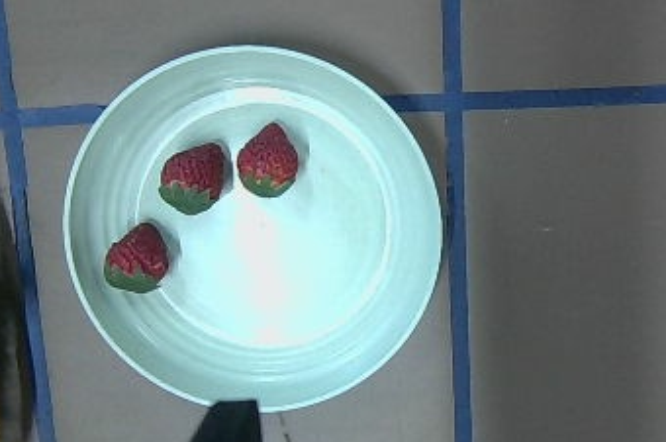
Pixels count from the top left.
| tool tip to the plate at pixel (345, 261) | 0.36 m |
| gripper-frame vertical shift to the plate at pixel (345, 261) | down 0.07 m |
